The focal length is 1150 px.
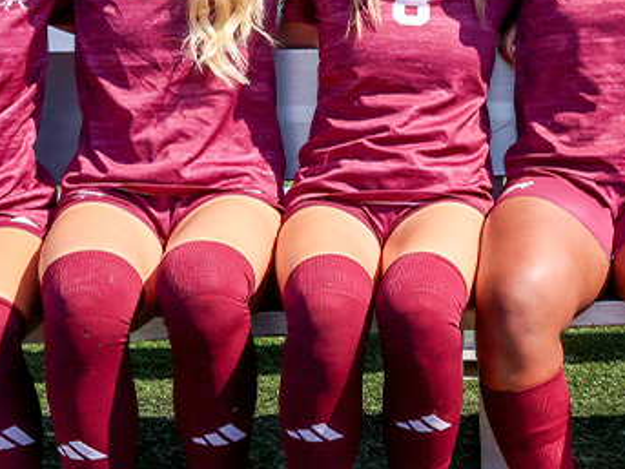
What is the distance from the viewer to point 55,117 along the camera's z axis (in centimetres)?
276

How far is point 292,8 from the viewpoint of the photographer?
2.58 metres

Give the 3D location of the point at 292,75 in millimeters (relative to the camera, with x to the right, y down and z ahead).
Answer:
(-45, -372, 2721)

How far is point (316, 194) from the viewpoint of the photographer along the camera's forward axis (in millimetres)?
2366

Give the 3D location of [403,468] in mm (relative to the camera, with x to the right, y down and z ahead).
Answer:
(168, 428, 2122)

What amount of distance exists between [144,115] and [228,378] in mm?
611

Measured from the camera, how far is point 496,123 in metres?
2.72

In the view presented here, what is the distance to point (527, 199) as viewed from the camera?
2236 millimetres

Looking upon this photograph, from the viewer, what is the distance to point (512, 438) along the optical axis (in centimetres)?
209

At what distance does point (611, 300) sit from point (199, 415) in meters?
0.81

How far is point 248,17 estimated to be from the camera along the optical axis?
7.97ft

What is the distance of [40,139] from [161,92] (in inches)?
19.1

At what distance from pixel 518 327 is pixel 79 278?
0.78 metres

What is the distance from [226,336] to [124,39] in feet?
2.32

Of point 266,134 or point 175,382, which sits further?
point 266,134

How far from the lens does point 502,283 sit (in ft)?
6.70

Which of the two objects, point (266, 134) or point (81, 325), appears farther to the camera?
point (266, 134)

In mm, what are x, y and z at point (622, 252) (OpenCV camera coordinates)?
(603, 37, 2193)

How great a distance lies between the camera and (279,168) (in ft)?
8.26

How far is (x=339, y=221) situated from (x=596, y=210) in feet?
1.68
